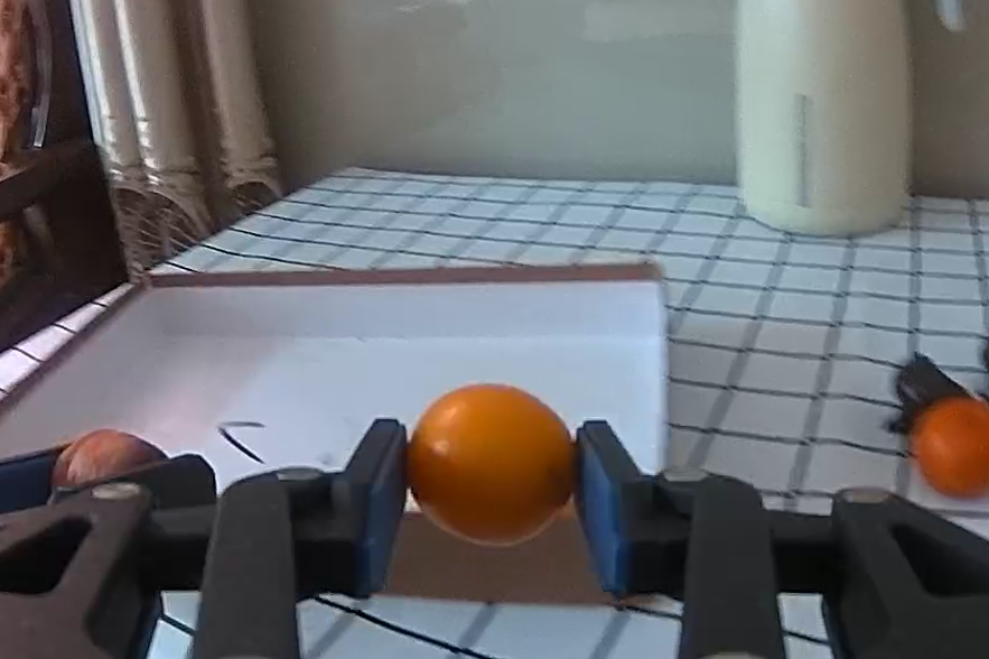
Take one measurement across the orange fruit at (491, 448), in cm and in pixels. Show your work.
True size ~ 2.7 cm
Edges: (491, 384), (491, 544)
Size in the image = 544 - 384 = 160 px
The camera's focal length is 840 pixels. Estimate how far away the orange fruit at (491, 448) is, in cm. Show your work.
Depth = focal length * true size / size in the image = 840 * 2.7 / 160 = 14.2 cm
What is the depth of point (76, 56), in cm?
88.5
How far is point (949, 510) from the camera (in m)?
0.29
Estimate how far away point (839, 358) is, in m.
0.42
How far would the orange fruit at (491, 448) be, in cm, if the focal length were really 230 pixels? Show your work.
Depth = focal length * true size / size in the image = 230 * 2.7 / 160 = 3.9 cm
